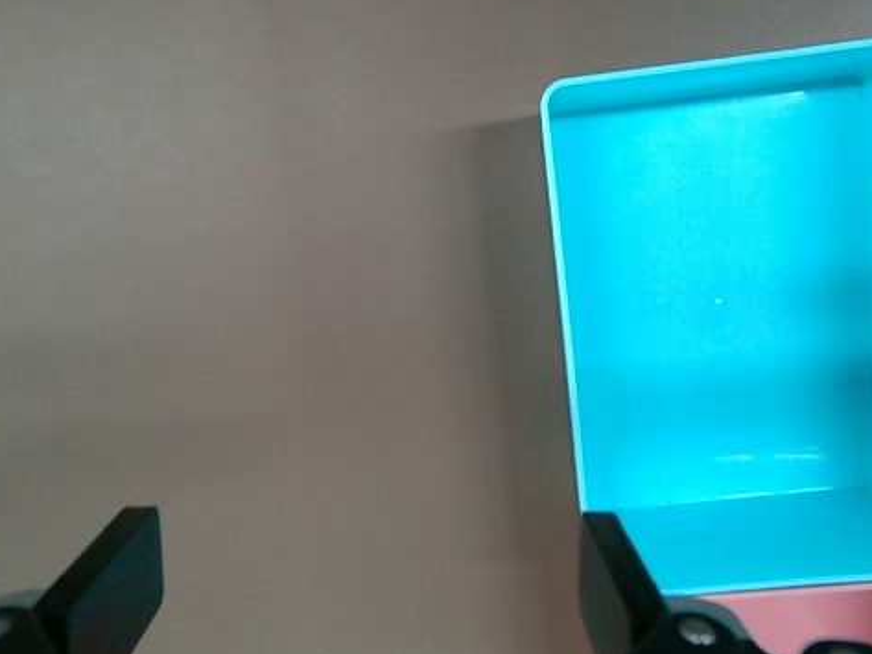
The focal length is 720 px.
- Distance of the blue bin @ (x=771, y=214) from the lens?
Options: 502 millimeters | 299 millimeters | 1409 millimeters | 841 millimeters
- 502 millimeters
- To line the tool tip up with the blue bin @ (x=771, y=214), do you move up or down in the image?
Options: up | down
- up
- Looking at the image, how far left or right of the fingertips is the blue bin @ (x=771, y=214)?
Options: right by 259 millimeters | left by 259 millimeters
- right by 259 millimeters
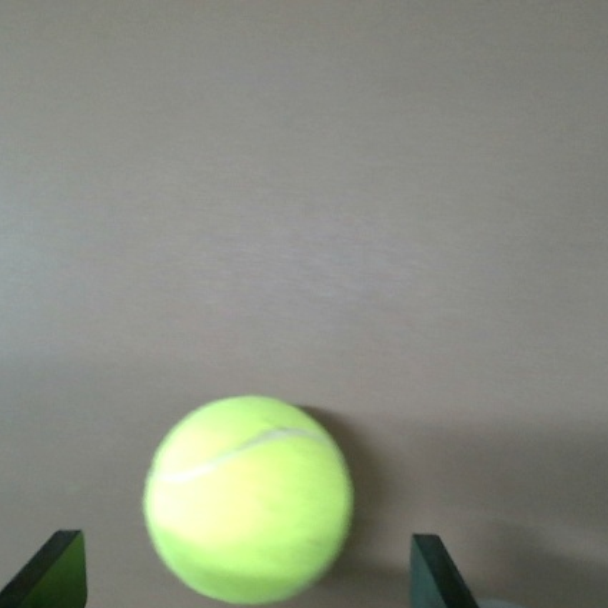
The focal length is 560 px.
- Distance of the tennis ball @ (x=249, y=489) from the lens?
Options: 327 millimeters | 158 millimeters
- 158 millimeters
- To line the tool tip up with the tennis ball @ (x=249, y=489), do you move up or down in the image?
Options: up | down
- up
